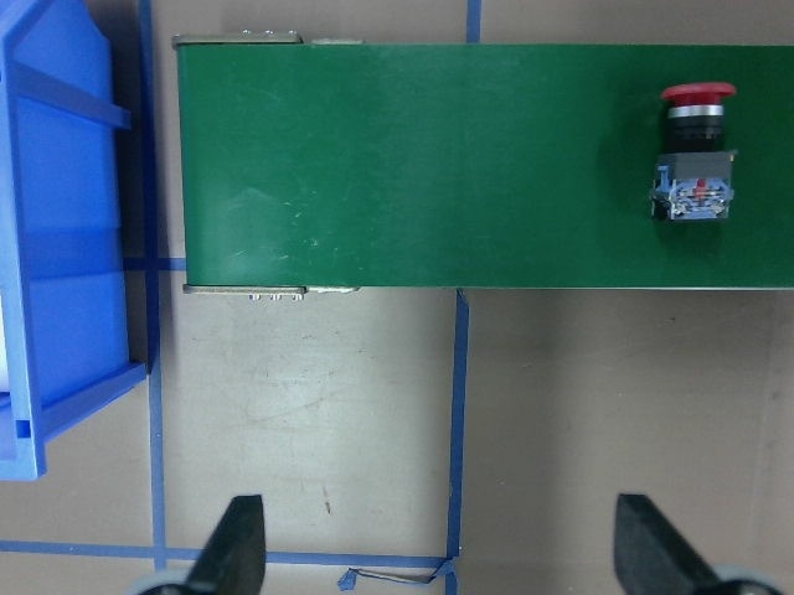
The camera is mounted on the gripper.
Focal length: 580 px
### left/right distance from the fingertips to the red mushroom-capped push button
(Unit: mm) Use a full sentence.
With respect to the gripper tips, the lateral displacement of the red mushroom-capped push button is 158 mm to the right.

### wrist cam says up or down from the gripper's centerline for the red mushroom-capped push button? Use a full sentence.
For the fingers to point right at the red mushroom-capped push button, the wrist-cam view says move up.

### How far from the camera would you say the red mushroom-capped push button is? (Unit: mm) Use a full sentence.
The distance between the lens and the red mushroom-capped push button is 338 mm.

